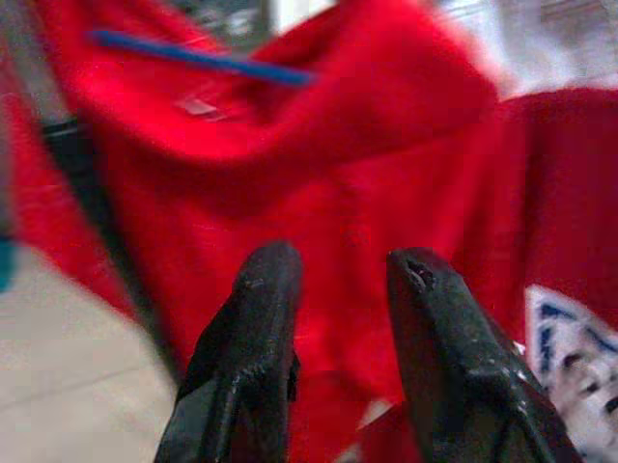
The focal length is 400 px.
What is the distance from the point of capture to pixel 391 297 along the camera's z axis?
3.62 inches

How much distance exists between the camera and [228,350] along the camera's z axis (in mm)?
63

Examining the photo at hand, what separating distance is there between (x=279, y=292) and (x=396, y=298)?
29 millimetres

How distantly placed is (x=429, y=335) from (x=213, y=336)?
3.7 cm

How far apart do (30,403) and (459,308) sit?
41.96 inches

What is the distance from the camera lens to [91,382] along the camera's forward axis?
0.869m

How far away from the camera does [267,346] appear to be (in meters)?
0.062

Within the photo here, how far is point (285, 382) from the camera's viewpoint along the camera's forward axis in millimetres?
63

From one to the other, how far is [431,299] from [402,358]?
0.018 metres

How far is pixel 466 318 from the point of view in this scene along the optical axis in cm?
6.6

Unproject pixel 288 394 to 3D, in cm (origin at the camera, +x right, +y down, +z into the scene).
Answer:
(-0.4, 2.7, 6.5)

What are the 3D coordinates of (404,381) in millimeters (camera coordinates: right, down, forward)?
(18, 30, 78)

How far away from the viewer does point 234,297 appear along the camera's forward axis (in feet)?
0.241

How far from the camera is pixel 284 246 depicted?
0.315ft

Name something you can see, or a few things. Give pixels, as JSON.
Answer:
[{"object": "hanging red shirt", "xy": [291, 184]}]
